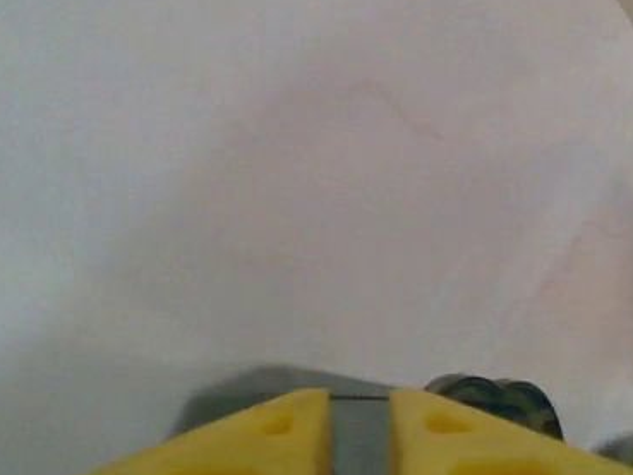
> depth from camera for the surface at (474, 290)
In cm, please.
36.3
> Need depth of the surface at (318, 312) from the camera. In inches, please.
11.1
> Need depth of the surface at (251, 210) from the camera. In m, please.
0.264
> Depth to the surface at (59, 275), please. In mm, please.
211
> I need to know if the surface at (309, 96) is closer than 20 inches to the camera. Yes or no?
Yes
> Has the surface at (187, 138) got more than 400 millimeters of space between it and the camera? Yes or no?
No
